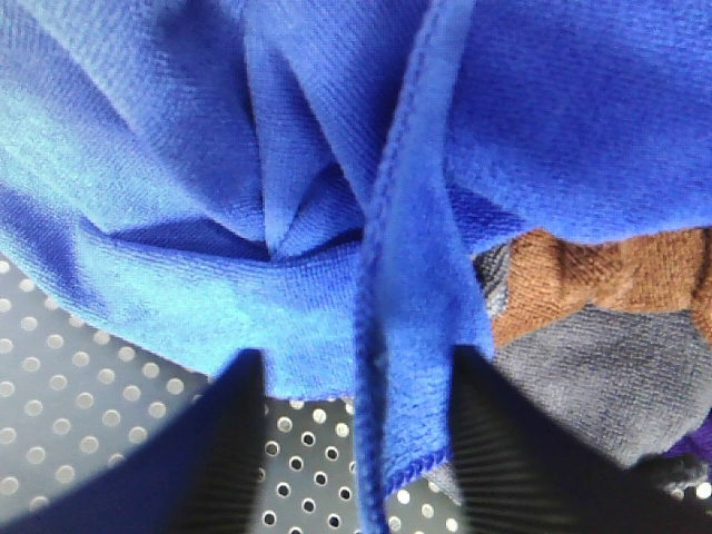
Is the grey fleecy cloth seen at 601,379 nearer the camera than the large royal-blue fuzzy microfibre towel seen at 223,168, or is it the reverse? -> the large royal-blue fuzzy microfibre towel
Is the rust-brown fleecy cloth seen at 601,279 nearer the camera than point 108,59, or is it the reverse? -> point 108,59
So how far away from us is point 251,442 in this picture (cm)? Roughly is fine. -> 9 centimeters
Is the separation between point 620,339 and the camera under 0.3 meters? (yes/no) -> yes
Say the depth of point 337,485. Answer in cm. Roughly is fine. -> 20 centimeters
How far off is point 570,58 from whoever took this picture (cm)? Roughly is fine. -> 11 centimeters
